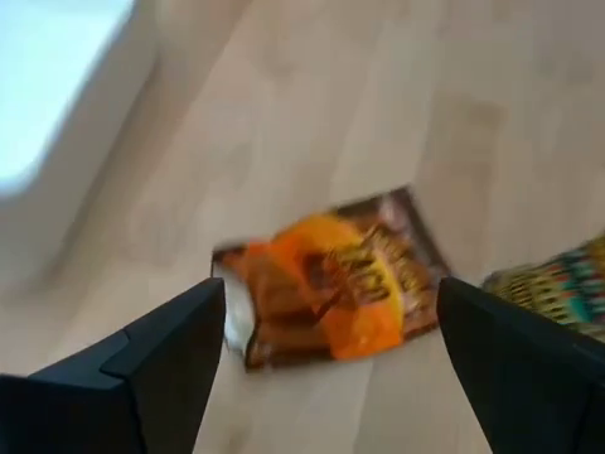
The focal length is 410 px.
Please say distance from gripper finger tip until the orange-brown foil packet at <333, 285>. No need to be exact. 88 mm
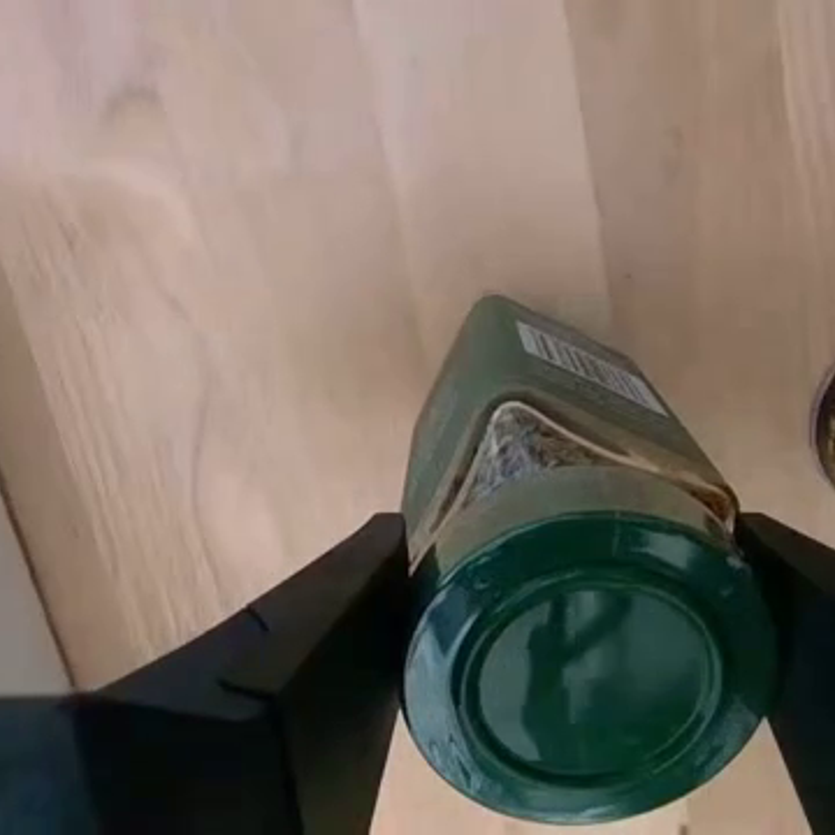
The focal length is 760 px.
Please say distance from gripper finger tip until the green-lidded jar at <590, 671>. No need to be exact. 26 mm
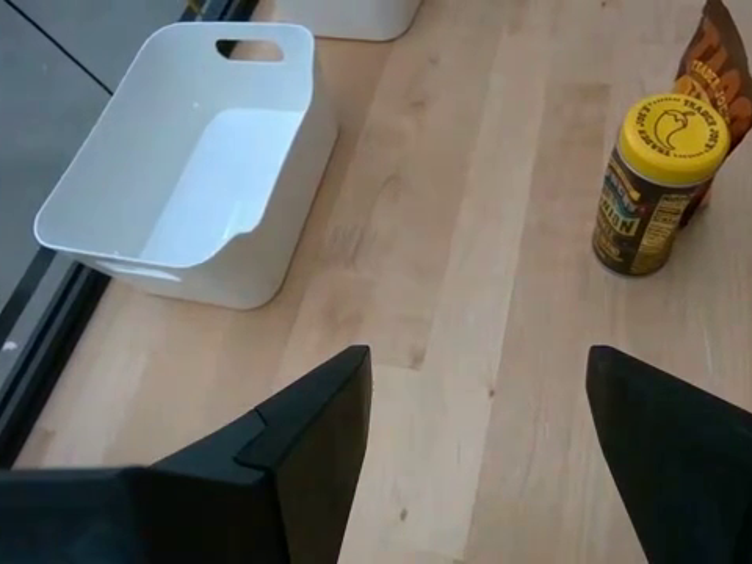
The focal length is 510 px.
Please say distance from gripper finger tip until the yellow-lidded jar at <672, 143>. No need to be exact. 181 mm
